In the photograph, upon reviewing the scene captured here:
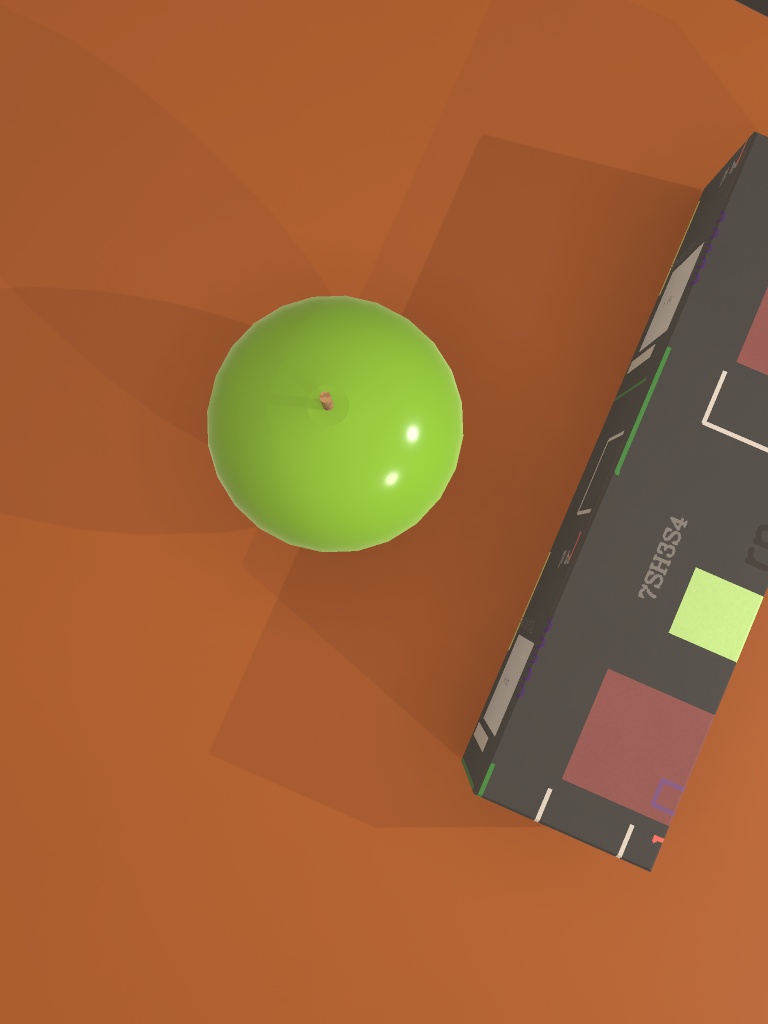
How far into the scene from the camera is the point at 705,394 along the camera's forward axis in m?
0.216

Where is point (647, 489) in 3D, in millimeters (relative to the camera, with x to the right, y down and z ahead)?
(69, -6, 215)

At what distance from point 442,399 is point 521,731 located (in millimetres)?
87

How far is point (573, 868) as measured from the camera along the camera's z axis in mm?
245

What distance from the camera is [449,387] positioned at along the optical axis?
8.13 inches

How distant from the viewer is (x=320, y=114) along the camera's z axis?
0.843 feet

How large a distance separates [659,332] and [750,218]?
0.036 metres

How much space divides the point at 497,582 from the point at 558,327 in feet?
0.264

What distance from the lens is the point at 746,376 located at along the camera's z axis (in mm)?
216

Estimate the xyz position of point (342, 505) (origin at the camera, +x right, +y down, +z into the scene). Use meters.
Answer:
(-0.010, -0.002, 0.195)

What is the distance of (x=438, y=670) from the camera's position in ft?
0.814

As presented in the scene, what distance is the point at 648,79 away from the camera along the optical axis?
0.258 meters

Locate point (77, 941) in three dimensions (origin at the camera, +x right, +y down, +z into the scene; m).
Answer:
(-0.091, 0.127, 0.244)

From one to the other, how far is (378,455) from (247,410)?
0.033 m

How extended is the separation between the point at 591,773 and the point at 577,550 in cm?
5.7

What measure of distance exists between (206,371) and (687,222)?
15.5 cm

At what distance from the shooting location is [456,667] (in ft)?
0.815

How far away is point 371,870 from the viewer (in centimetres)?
24.5

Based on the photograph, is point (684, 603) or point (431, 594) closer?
point (684, 603)

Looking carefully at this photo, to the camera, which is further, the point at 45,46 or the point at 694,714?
the point at 45,46
